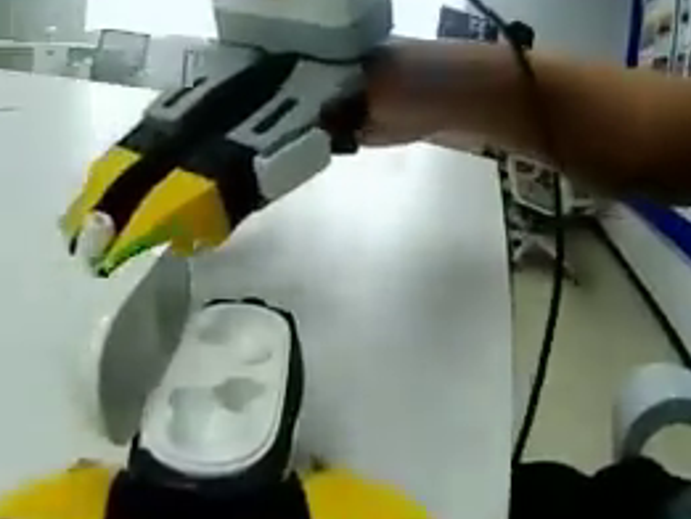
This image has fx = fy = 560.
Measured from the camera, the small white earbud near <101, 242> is 18.7cm away.
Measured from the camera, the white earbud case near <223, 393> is 10.6cm away.
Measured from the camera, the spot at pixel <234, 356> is 11.4cm away.
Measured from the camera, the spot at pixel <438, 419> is 18.1cm away.
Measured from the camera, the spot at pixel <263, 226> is 33.2cm away.
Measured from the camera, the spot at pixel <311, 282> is 26.8cm away.
